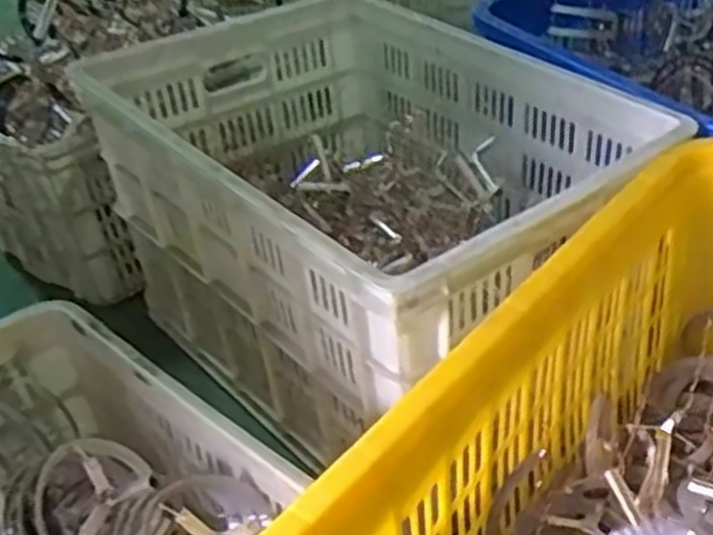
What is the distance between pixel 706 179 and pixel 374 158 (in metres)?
0.506

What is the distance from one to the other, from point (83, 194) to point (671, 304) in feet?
2.789

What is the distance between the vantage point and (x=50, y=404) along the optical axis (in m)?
0.959

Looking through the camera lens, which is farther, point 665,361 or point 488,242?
point 665,361

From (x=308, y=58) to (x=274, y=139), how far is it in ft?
0.467

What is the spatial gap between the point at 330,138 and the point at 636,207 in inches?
27.34

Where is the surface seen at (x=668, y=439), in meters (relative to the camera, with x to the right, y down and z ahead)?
(0.316, 0.174, 0.780)

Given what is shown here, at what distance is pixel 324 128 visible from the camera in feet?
4.591

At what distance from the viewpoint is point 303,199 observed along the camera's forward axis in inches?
48.53

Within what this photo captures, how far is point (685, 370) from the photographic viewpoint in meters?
0.976

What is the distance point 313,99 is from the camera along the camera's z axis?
4.582 feet

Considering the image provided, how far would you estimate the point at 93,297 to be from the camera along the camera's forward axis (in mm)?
1412

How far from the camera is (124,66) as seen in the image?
3.946 feet

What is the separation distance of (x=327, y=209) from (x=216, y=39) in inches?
11.55

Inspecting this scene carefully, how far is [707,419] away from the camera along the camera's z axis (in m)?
0.822

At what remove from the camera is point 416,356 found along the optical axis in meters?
0.770

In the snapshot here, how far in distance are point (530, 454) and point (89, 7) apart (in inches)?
37.89

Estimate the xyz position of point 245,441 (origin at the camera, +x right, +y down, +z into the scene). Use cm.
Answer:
(-9.3, 15.3, 72.7)

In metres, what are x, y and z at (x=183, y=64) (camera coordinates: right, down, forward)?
(-0.235, -0.284, 1.252)

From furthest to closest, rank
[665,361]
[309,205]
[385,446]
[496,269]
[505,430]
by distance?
[309,205] → [665,361] → [496,269] → [505,430] → [385,446]

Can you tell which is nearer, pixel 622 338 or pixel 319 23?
pixel 622 338

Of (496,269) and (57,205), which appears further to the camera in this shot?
(57,205)

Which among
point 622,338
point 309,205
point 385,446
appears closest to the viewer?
point 385,446
